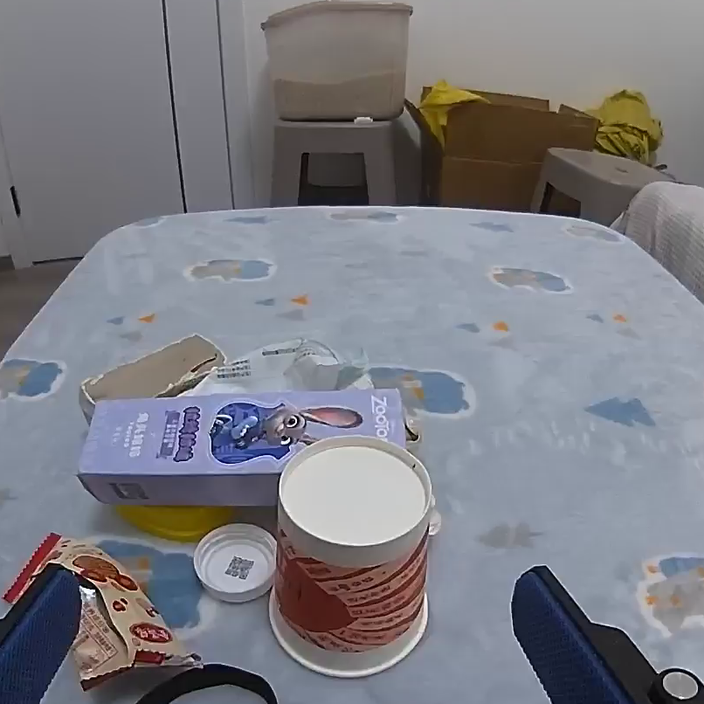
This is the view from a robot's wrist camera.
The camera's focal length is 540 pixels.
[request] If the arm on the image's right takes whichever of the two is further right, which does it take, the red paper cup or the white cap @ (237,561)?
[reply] the red paper cup
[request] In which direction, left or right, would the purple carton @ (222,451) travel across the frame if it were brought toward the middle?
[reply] right
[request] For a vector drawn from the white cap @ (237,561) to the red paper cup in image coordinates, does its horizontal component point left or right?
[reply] right
